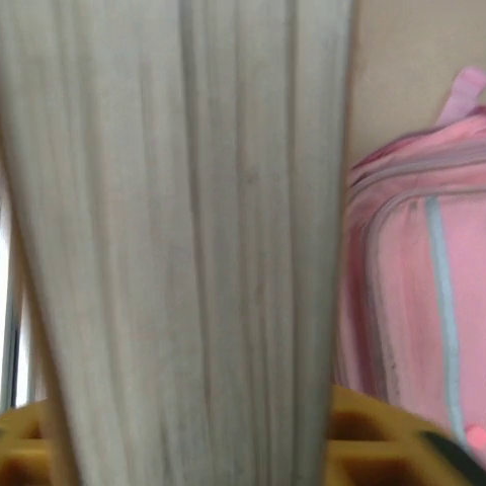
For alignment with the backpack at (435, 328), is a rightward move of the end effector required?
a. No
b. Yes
b.

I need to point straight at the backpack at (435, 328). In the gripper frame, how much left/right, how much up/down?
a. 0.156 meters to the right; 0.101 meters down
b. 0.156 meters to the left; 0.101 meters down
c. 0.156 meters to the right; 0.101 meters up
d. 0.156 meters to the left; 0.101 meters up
a.

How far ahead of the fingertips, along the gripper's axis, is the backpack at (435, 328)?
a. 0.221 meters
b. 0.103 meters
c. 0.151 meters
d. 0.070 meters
c.

